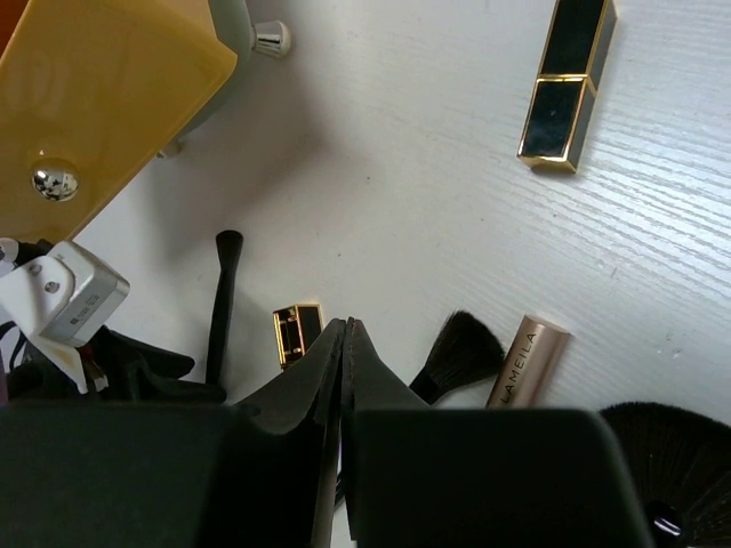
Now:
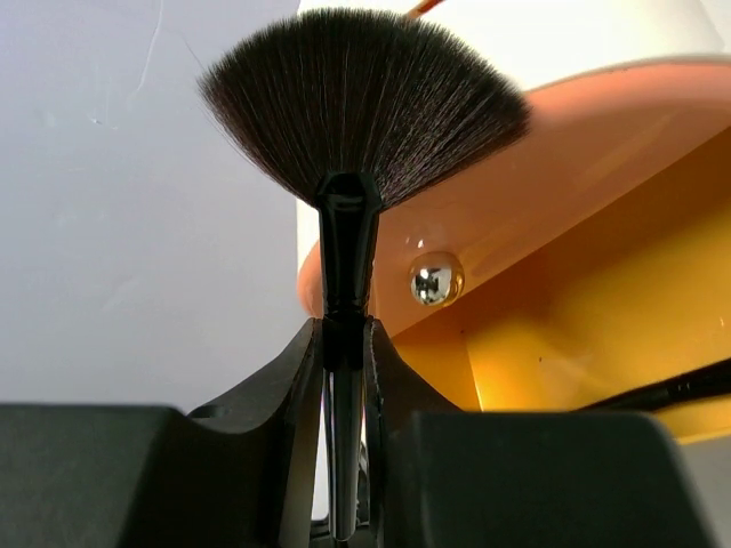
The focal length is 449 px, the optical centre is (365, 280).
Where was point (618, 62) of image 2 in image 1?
out of view
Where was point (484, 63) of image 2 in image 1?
out of view
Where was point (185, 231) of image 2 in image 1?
out of view
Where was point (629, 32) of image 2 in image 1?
out of view
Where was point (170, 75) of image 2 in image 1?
out of view
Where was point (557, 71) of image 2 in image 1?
out of view
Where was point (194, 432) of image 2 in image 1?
on the gripper
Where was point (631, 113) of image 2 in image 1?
out of view
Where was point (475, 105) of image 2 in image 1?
moved
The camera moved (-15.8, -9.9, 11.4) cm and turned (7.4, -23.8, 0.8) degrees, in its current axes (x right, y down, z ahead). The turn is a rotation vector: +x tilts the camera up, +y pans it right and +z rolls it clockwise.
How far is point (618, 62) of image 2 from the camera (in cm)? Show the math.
Match in image 1: out of view, so can't triangulate
Depth: about 11.4 cm
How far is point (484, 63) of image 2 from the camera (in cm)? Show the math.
Match in image 1: out of view, so can't triangulate
Depth: about 10.8 cm
